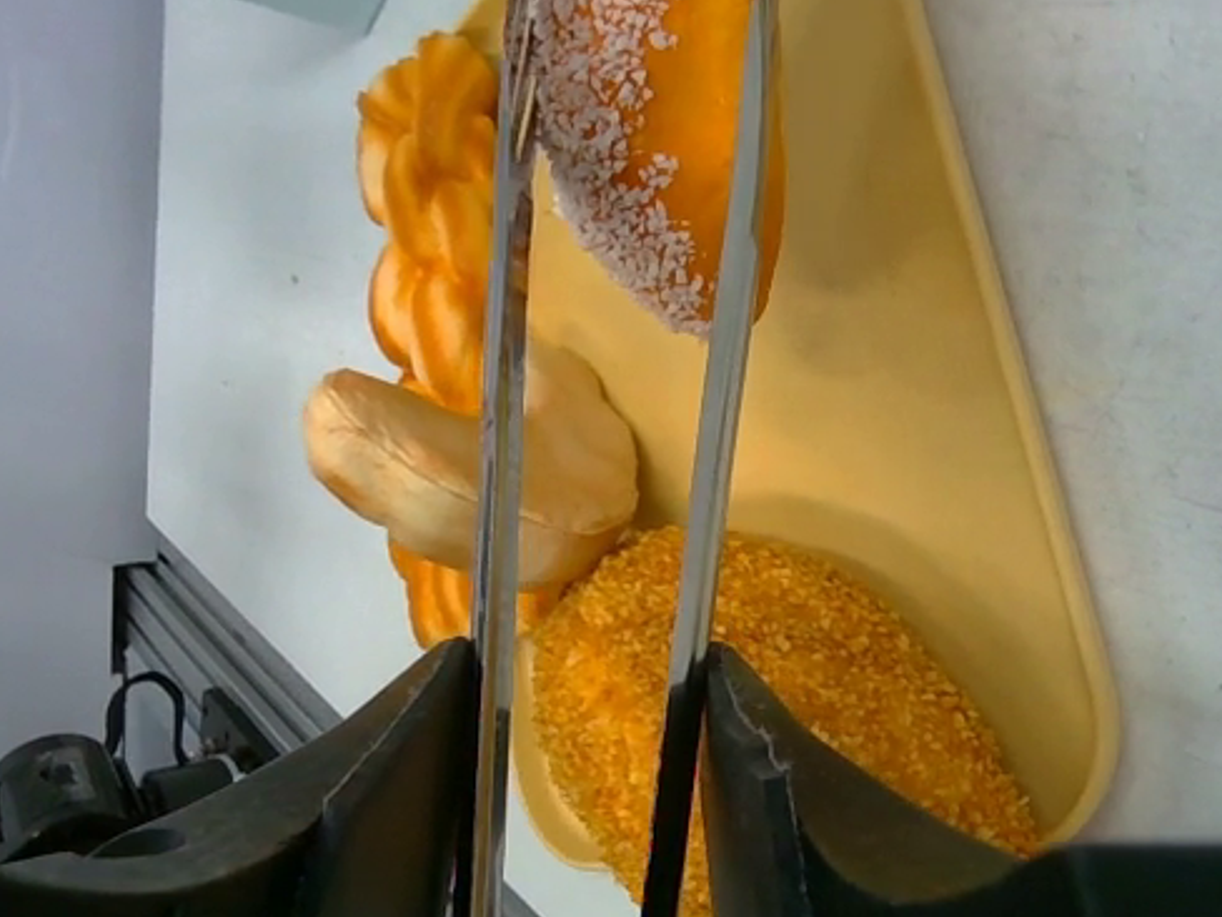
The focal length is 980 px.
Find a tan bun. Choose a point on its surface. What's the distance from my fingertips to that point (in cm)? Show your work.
Where the fingertips would meet: pixel (587, 665), depth ≈ 14.9 cm
Tan bun: pixel (642, 16), depth ≈ 14.5 cm
Forward = object depth - fingertip depth = 14.5 - 14.9 = -0.4 cm
Right of the fingertips ≈ 0.8 cm
Down from the fingertips ≈ -9.7 cm
Total distance = √(forward² + right² + down²) = √((-0.4)² + 0.8² + (-9.7)²) = 9.7 cm
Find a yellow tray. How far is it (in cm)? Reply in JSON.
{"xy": [892, 454], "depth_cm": 24.4}
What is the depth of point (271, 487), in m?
0.560
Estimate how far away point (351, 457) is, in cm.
24.0
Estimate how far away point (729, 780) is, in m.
0.100
